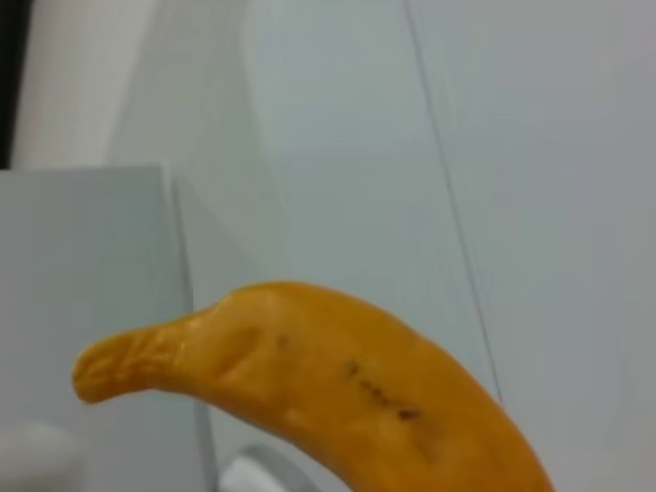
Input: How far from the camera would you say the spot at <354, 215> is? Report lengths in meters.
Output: 0.839
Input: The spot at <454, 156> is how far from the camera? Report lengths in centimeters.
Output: 69.7
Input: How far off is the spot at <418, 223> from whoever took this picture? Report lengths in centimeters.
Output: 74.5
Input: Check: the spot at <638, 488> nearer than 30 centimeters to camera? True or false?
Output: False
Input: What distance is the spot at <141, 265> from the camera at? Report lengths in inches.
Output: 52.7
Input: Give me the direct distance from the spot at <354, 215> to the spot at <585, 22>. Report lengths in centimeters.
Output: 32.6
